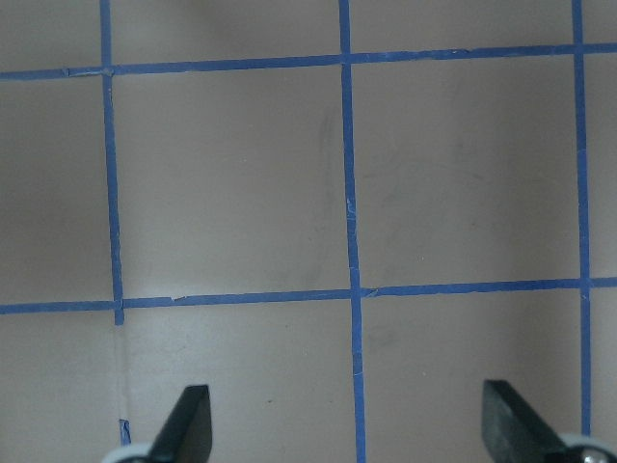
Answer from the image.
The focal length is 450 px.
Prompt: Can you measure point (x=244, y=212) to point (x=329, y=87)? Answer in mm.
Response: 154

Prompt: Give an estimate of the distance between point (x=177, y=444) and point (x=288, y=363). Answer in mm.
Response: 367

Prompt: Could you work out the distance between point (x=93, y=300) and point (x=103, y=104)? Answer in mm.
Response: 202

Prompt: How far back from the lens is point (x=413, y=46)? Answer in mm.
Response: 454

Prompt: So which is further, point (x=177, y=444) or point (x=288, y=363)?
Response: point (x=288, y=363)

